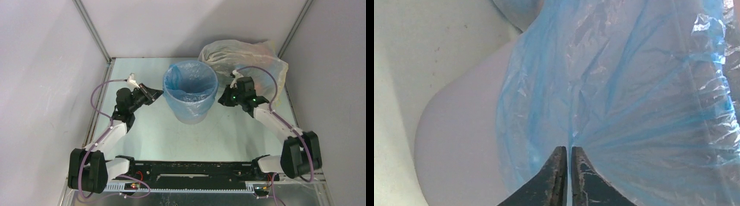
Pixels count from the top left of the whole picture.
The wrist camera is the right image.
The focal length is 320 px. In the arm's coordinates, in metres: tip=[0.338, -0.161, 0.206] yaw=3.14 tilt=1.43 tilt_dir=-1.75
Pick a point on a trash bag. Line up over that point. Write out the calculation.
Trash bag: at (647, 84)
Going straight down, the gripper lands at: (567, 152)
Error right in the image ≈ 0.001 m
Error up in the image ≈ 0.021 m
Image right, in the arm's axes = (cos(yaw), sin(yaw)) = (cos(3.14), sin(3.14)) = (-1.000, 0.002)
Image up, in the arm's axes = (-sin(yaw), cos(yaw)) = (-0.002, -1.000)
Move = error right × image right + error up × image up = 0.001 × (-1.000, 0.002) + 0.021 × (-0.002, -1.000) = (-0.001, -0.021) m
Goal = tip + move = (0.338, -0.161) + (-0.001, -0.021) = (0.337, -0.182) m
Length of the move = √((-0.001)² + (-0.021)²) = 0.021 m
Lined up before the move (within 0.02 m)? 0.021 ≥ 0.02, so no
